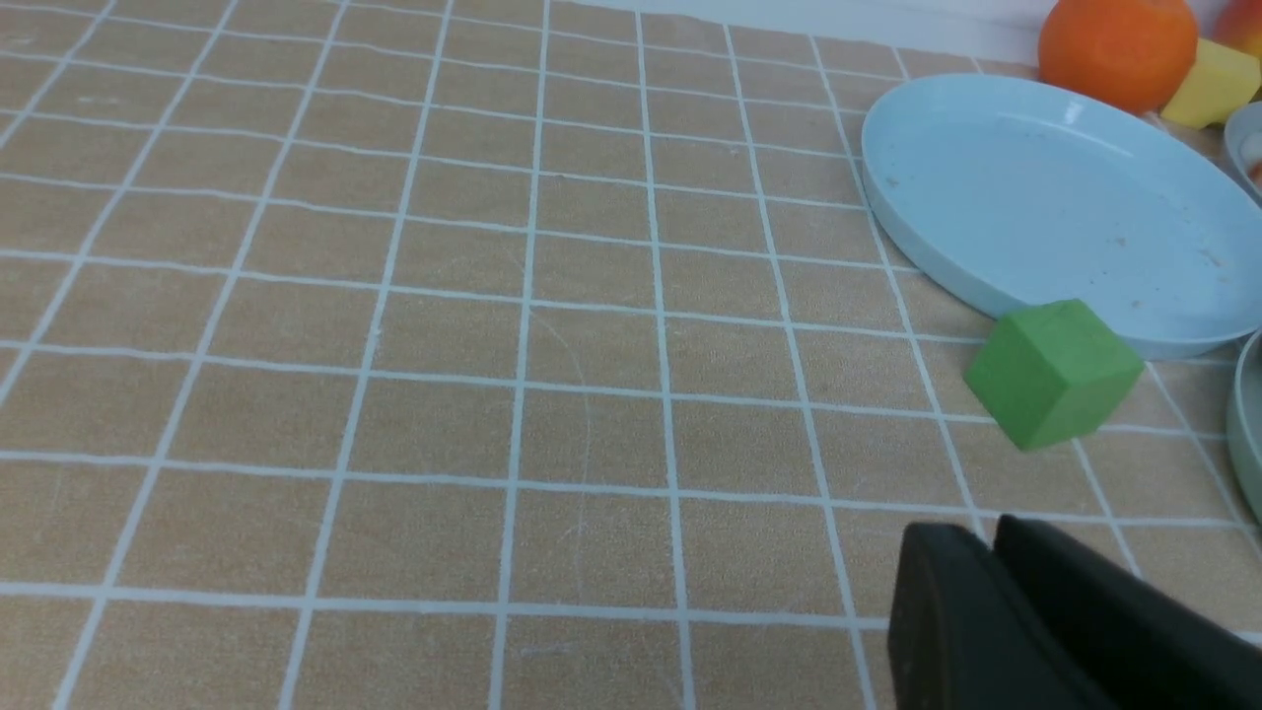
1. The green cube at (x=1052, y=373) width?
5.1 centimeters.
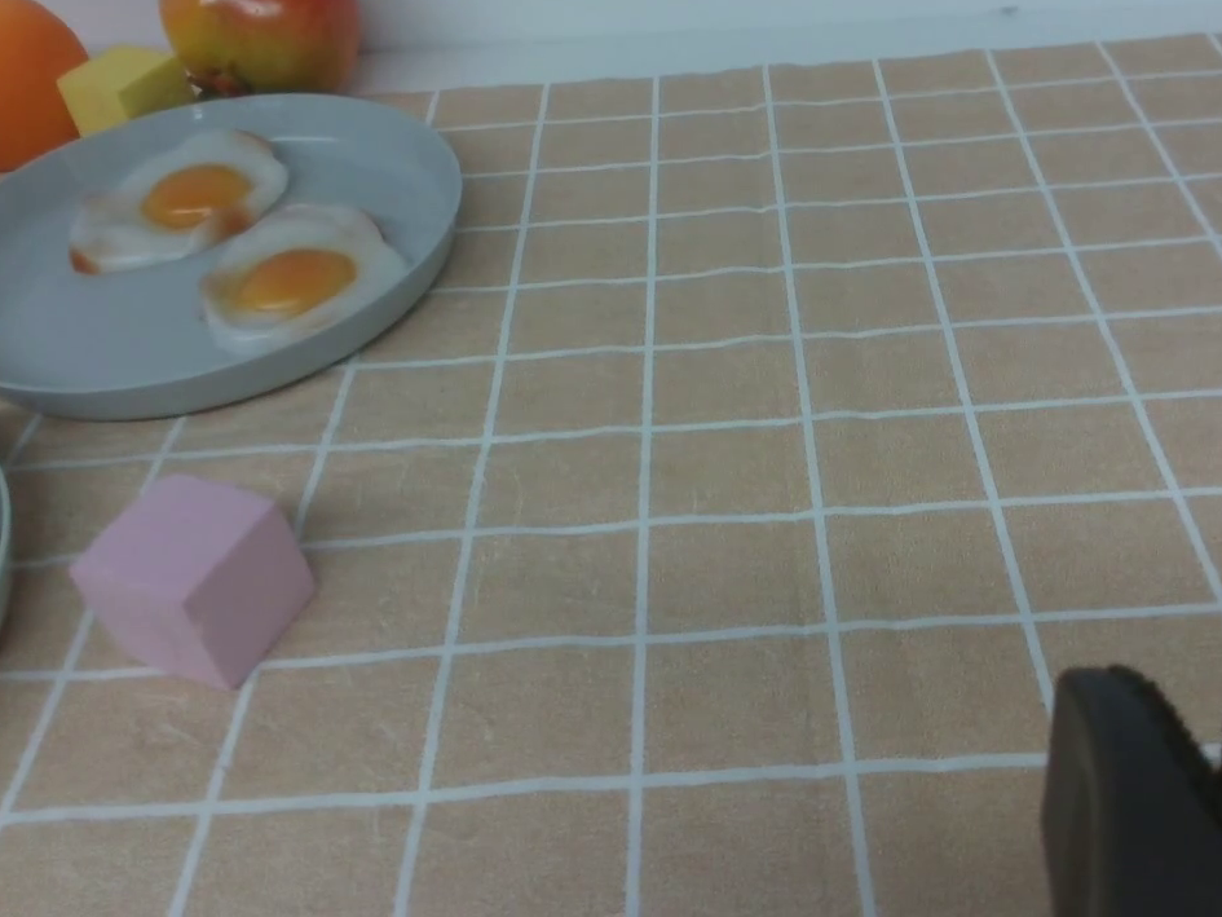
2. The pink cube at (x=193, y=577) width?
4.7 centimeters.
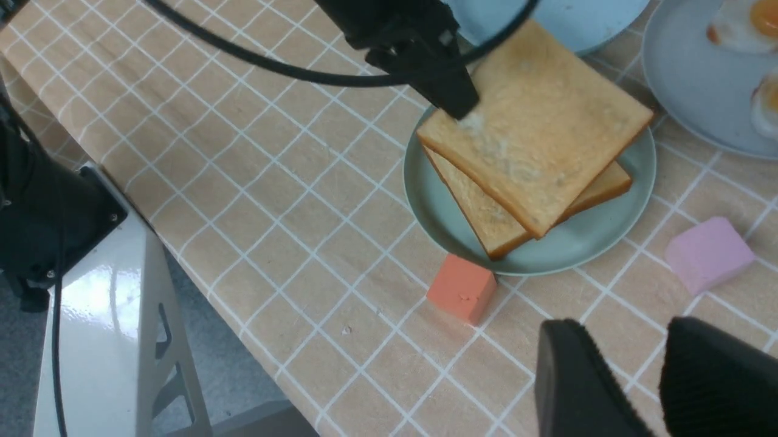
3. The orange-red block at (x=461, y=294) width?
4.4 centimeters.
